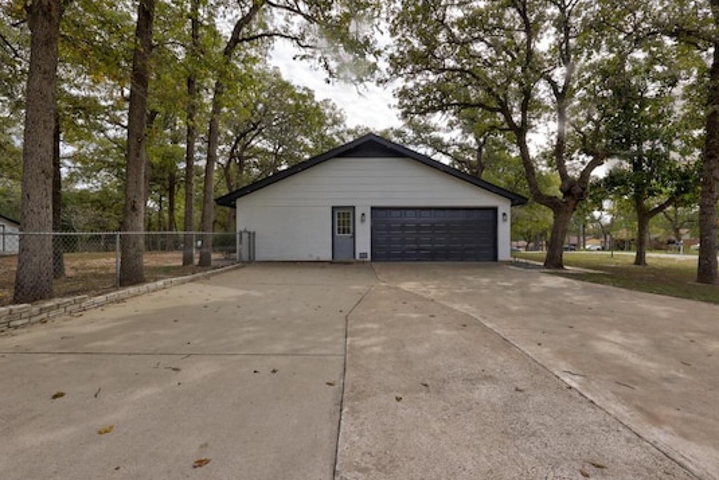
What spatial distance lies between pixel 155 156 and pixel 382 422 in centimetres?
1648

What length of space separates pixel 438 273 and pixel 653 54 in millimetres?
8311

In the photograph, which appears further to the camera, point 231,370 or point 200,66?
point 200,66

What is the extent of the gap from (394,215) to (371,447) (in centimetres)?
1221

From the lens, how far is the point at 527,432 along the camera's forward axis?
222 centimetres

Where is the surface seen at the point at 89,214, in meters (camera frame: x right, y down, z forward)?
(-21.59, -2.05, 28.09)

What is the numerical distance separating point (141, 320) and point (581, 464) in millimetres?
5239

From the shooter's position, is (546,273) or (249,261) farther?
(249,261)

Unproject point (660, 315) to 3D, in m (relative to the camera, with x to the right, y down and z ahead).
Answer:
(4.64, 1.16, 5.30)

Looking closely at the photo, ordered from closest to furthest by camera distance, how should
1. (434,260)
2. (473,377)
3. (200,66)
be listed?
(473,377) < (200,66) < (434,260)

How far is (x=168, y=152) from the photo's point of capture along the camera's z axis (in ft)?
62.5

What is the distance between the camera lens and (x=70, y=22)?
7223 millimetres

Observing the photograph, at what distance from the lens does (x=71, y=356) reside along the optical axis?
11.6ft

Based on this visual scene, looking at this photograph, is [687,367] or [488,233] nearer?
[687,367]

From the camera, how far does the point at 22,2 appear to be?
5.44m

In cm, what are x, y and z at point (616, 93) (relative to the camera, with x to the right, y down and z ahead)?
(825, -470, 1100)

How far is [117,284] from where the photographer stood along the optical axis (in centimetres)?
684

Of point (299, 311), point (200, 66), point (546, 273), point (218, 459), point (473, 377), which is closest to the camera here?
point (218, 459)

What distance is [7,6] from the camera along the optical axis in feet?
22.0

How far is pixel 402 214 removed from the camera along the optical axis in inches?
551

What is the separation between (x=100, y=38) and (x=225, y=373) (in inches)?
345

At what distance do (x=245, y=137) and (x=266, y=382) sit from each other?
22174mm

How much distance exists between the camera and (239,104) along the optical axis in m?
10.3
